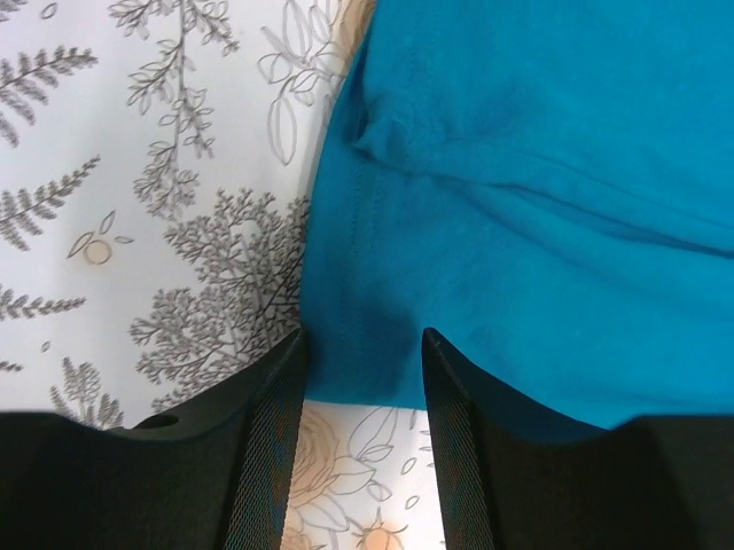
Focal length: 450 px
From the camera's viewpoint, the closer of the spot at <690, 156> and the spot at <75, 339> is the spot at <75, 339>.
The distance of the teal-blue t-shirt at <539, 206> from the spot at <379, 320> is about 6.7 cm.
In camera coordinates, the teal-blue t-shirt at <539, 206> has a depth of 15.2 cm.
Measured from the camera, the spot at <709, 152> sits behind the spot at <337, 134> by 2.8 cm.
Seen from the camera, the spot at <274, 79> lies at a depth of 13.9 cm.
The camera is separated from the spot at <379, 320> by 15.3 cm.
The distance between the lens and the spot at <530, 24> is 15.0 cm.
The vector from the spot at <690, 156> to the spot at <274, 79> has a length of 15.3 cm.
